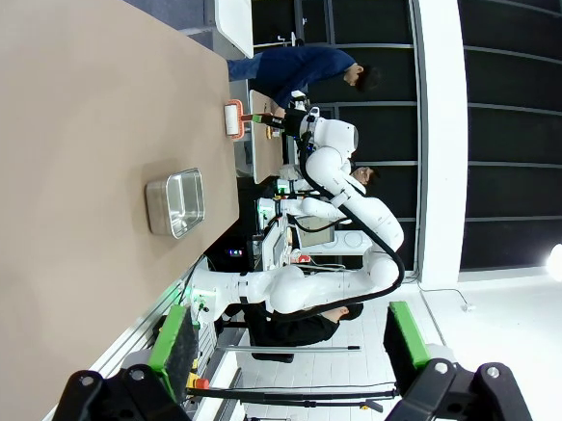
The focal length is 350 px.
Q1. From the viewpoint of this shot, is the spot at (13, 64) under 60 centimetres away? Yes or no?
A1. yes

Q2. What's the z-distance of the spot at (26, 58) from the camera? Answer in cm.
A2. 32.7 centimetres

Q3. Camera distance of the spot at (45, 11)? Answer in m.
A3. 0.343 metres

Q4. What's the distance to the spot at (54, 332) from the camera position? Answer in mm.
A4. 377 millimetres

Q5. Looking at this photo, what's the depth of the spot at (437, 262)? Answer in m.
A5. 4.260 metres

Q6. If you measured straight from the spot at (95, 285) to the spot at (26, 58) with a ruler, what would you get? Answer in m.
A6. 0.346 metres

